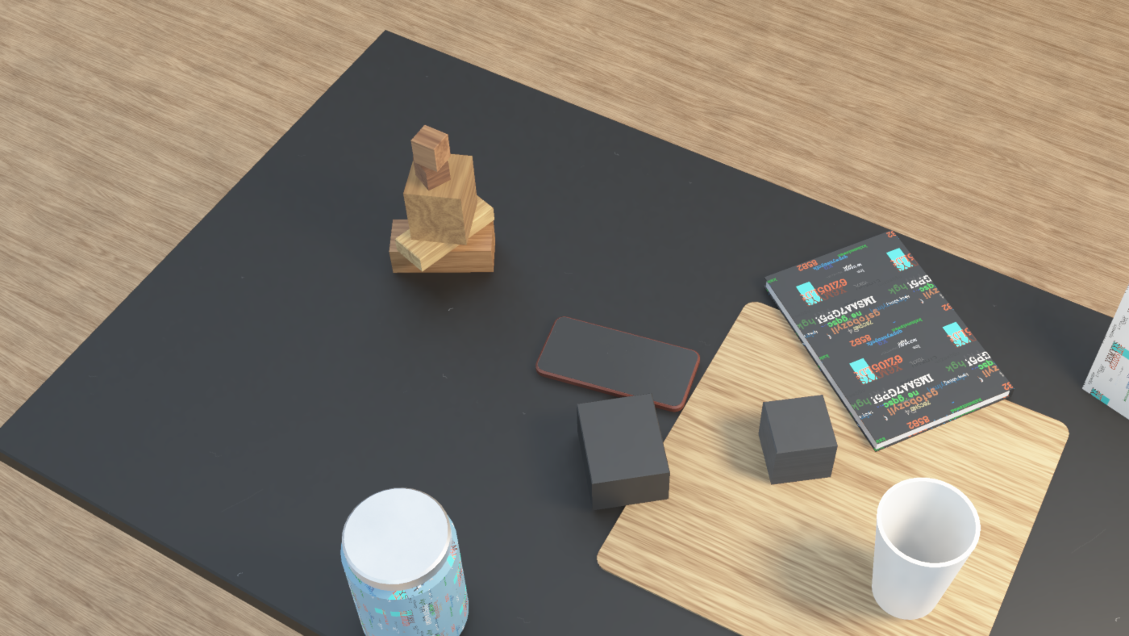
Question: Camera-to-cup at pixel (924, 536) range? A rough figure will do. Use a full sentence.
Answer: The photo places the cup at pixel (924, 536) at a depth of 1.2 metres.

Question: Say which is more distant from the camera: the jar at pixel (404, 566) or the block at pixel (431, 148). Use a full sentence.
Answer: In terms of distance to the camera, between the jar at pixel (404, 566) and the block at pixel (431, 148) the larger belongs to the block.

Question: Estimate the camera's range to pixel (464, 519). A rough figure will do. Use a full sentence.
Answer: Along the camera's viewing axis, pixel (464, 519) is 1.2 metres out.

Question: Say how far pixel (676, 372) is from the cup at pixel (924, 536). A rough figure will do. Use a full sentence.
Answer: The straight-line distance between pixel (676, 372) and the cup at pixel (924, 536) is 0.3 metres.

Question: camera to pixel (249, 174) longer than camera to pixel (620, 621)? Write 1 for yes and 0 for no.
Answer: 1

